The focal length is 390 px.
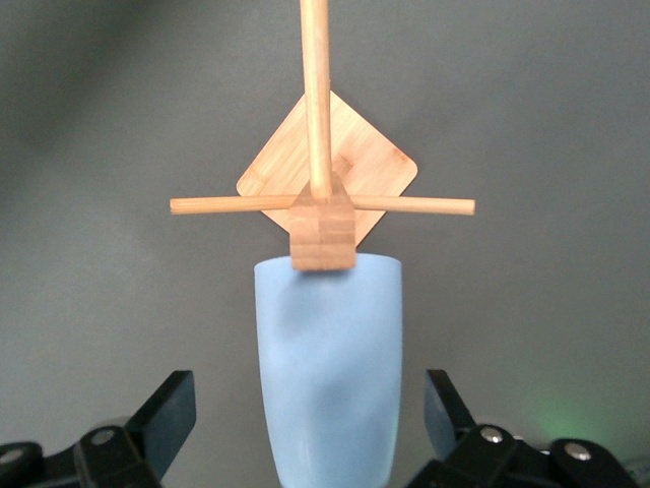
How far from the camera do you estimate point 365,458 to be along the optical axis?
6.86 inches

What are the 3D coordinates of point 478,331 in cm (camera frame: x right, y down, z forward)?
(20.1, 11.5, 52.1)

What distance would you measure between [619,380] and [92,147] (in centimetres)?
75.2

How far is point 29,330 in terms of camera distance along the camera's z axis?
1.709ft

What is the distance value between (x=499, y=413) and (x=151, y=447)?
1.801 ft

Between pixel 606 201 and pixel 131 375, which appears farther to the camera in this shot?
pixel 131 375

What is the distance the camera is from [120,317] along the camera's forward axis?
1.695 feet

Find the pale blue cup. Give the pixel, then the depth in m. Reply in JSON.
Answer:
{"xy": [327, 367], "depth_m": 0.170}

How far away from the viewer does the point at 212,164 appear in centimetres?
47.4

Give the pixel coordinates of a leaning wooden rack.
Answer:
[330,153]

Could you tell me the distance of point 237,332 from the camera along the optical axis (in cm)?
52.1

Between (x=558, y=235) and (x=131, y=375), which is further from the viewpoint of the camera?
(x=131, y=375)

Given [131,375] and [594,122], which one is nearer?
[594,122]

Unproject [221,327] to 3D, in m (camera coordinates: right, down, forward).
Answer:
(-0.140, 0.109, 0.519)

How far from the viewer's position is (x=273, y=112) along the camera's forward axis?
0.462 metres

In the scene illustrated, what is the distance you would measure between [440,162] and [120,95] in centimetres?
38.7

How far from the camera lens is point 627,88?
17.97 inches

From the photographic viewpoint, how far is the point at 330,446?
0.171 m

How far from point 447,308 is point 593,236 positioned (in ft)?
0.671
